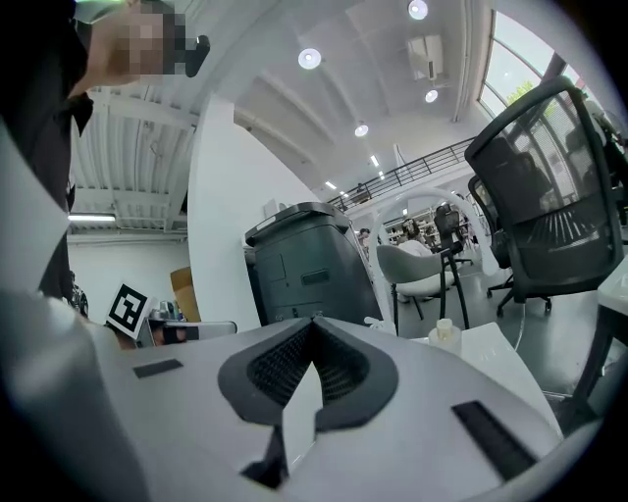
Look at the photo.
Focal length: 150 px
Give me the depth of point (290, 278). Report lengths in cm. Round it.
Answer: Roughly 64 cm.
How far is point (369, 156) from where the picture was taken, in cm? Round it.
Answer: Roughly 499 cm.
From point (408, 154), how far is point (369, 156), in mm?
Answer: Roughly 1516 mm.
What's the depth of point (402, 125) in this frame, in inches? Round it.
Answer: Roughly 158 in.
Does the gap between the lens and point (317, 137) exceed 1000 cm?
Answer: No.
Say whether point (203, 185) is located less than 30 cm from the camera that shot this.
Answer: No.
